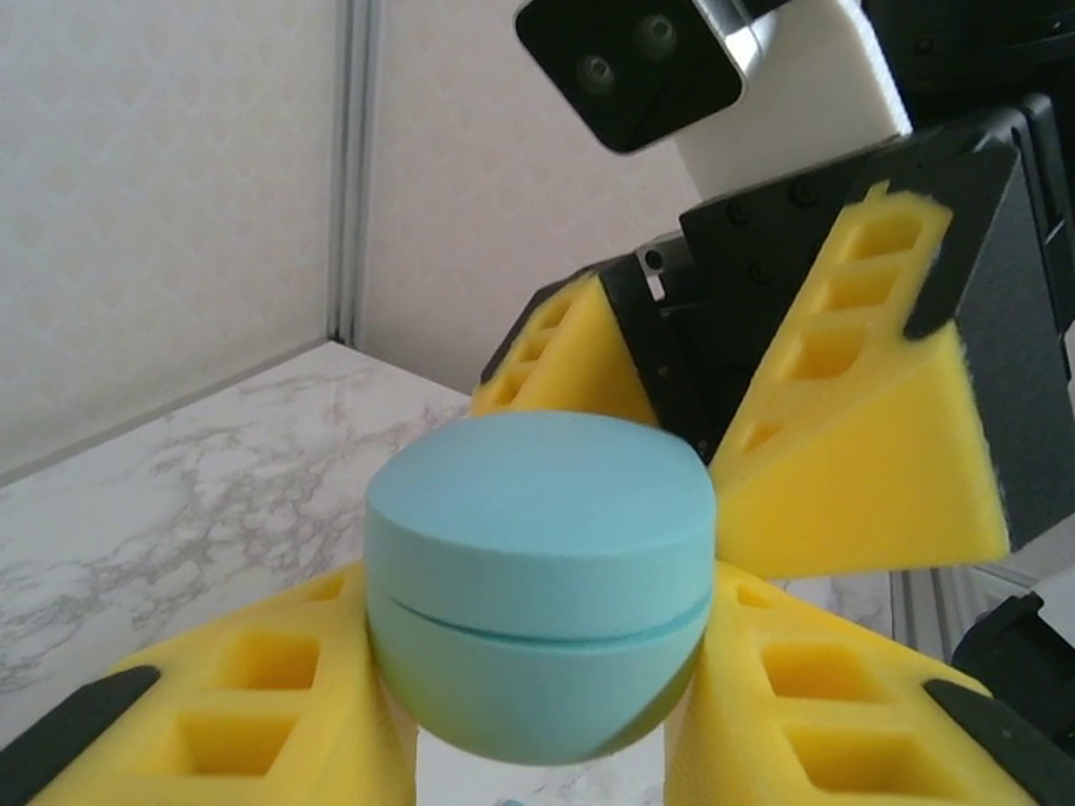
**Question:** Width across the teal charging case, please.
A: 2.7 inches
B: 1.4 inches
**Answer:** B

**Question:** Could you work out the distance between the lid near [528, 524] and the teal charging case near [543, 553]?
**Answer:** 0.2 inches

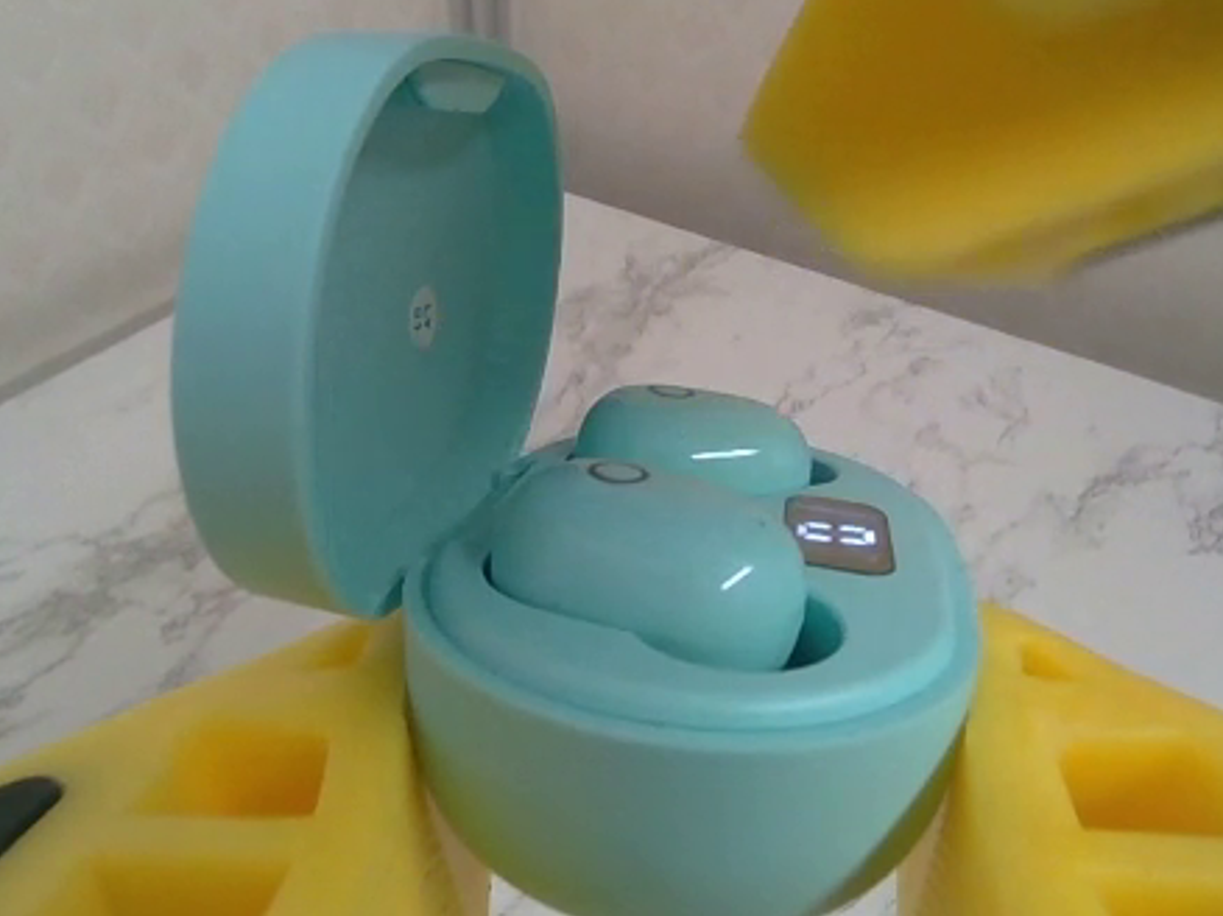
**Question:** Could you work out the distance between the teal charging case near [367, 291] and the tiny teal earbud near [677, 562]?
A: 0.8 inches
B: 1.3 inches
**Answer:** B

